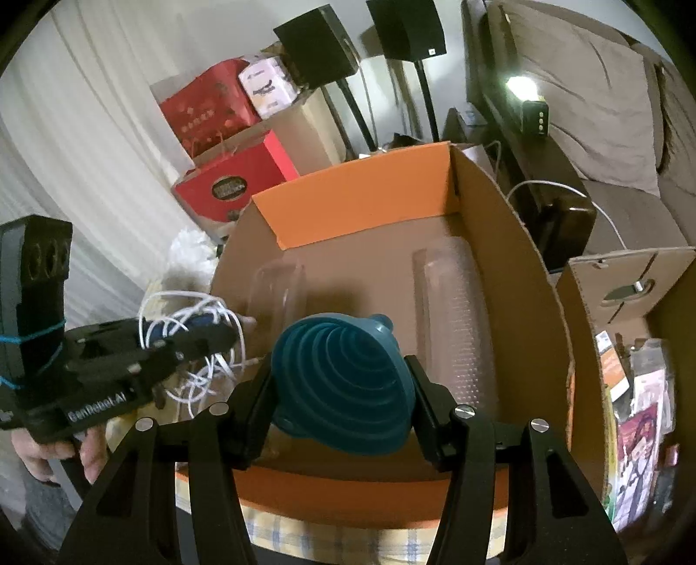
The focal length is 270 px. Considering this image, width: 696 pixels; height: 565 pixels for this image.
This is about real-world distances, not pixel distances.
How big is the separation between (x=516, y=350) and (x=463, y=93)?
98.4 centimetres

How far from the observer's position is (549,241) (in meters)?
0.312

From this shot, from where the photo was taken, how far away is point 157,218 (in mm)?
529

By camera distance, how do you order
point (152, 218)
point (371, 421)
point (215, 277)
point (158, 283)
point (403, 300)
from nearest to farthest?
point (371, 421) → point (215, 277) → point (403, 300) → point (158, 283) → point (152, 218)

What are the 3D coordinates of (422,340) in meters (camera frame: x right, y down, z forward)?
(0.072, 0.046, 0.225)

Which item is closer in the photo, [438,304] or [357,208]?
[438,304]

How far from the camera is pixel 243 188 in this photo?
24.97 inches

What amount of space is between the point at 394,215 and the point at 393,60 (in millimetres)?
793

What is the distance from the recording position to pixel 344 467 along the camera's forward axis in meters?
0.184

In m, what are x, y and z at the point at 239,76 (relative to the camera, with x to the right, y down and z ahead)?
(-0.262, -0.544, 0.489)

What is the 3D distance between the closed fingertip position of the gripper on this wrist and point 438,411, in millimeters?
62

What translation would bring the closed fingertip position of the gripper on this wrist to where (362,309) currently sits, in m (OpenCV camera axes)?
(0.020, -0.016, 0.136)

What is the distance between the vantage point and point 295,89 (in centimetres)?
59.6

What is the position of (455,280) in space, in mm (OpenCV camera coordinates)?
(112, -8, 245)

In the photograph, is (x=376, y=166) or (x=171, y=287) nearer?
(x=376, y=166)

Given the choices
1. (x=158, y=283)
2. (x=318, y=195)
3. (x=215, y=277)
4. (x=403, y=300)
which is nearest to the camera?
(x=215, y=277)

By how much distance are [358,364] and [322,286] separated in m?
0.201

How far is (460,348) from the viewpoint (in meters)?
0.208

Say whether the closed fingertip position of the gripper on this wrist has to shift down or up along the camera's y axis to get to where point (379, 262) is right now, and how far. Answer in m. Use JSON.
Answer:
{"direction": "up", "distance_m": 0.065}

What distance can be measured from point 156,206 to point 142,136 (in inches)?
10.03

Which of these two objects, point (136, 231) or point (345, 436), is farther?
point (136, 231)

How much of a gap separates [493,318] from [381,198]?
175mm

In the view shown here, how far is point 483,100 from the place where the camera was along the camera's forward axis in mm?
608

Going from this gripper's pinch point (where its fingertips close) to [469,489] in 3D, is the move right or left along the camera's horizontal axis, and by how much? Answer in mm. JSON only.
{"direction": "right", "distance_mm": 28}

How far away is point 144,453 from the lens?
0.049 m

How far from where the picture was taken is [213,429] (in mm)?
64

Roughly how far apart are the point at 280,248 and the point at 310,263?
0.053 metres
